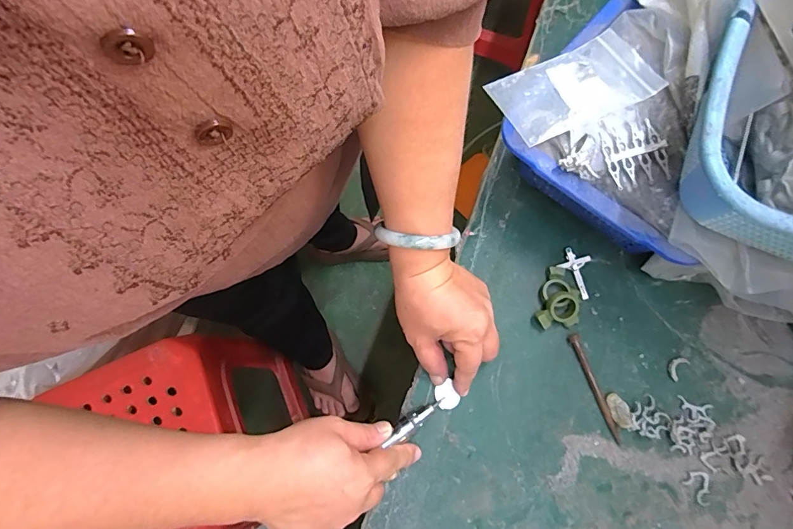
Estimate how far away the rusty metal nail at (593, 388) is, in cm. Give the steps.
Edges: (571, 334), (620, 442)
True span ≈ 10.4 cm
Apparent span = sqrt((620 - 571)^2 + (442 - 334)^2) = 119 px
Focal length ≈ 440 px
Distance from the camera = focal length * true span / apparent span = 440 * 10.4 / 119 = 38.5 cm
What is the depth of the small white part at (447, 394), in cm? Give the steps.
Edges: (440, 384), (453, 408)
True span ≈ 2.4 cm
Apparent span = sqrt((453 - 440)^2 + (408 - 384)^2) = 27 px
Distance from the camera = focal length * true span / apparent span = 440 * 2.4 / 27 = 39.1 cm
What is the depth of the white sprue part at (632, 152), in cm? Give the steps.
Edges: (630, 111), (630, 191)
True span ≈ 6.3 cm
Apparent span = 191 - 111 = 80 px
Distance from the camera = focal length * true span / apparent span = 440 * 6.3 / 80 = 34.6 cm
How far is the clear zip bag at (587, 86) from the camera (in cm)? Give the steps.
Edges: (507, 120), (642, 57)
True span ≈ 12.5 cm
Apparent span = sqrt((642 - 507)^2 + (120 - 57)^2) = 149 px
Distance from the camera = focal length * true span / apparent span = 440 * 12.5 / 149 = 36.9 cm
